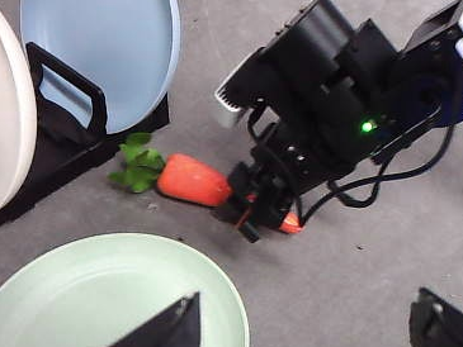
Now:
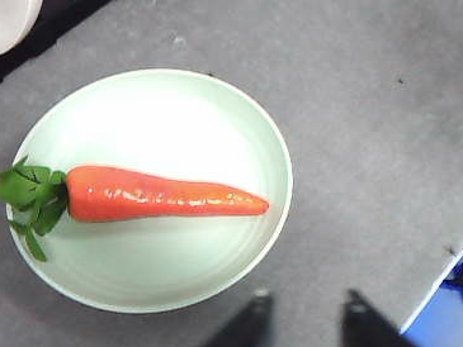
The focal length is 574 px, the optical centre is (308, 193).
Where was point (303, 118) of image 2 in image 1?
[267, 282]
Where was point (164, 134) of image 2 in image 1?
[130, 298]
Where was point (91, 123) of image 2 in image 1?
[60, 287]
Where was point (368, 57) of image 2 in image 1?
[329, 225]
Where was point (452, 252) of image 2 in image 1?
out of view
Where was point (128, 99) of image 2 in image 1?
[99, 263]
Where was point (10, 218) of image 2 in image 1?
out of view
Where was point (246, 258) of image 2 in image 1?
out of view
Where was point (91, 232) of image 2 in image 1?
out of view
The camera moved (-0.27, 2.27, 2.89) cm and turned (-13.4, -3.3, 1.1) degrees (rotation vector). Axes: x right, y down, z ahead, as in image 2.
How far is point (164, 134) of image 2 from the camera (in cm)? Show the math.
Match in image 1: (130, 298)
Lens distortion: small
With the camera's turn undone = (130, 298) rotated by (13.4, 3.3, -1.1) degrees = (169, 165)
Parallax in y = 165 − 134 = 31 px
Pixels from centre = 165 − 193 = -28 px
Depth = (focal length × move down − pixels from centre × move ahead) / parallax = (574 × 2.27 − (-28) × 2.89) / 31 = (1302.98 − (-80.92)) / 31 = 1383.9 / 31 = 44.6 cm
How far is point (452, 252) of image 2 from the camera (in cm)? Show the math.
Match in image 1: out of view, so can't triangulate
Depth ≈ 43.2 cm
